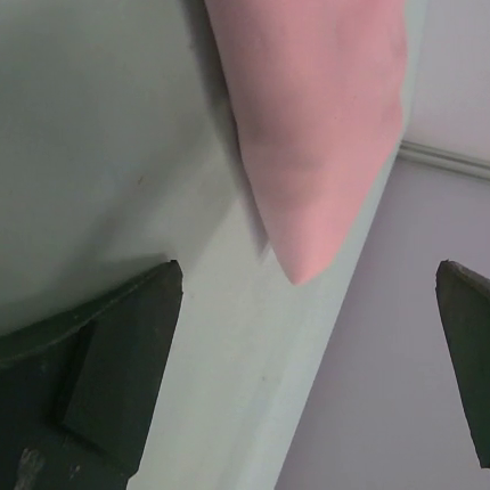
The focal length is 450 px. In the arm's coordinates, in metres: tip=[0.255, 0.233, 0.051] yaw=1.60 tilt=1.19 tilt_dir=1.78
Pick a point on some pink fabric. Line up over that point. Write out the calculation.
Pink fabric: pixel (308, 22)
Where the gripper would land: (188, 233)
Gap right in the image: about 0.035 m
Gap up in the image: about 0.068 m
Image right, in the arm's axes = (cos(yaw), sin(yaw)) = (cos(1.60), sin(1.60)) = (-0.029, 1.000)
Image up, in the arm's axes = (-sin(yaw), cos(yaw)) = (-1.000, -0.029)
Move = gap right * image right + gap up * image up = 0.035 * (-0.029, 1.000) + 0.068 * (-1.000, -0.029) = (-0.069, 0.033) m
New position = tip + move = (0.255, 0.233) + (-0.069, 0.033) = (0.186, 0.266) m
Length of the move = sqrt((-0.069)^2 + 0.033^2) = 0.076 m
Lined up to begin with (within 0.02 m)? 0.076 >= 0.02, so no
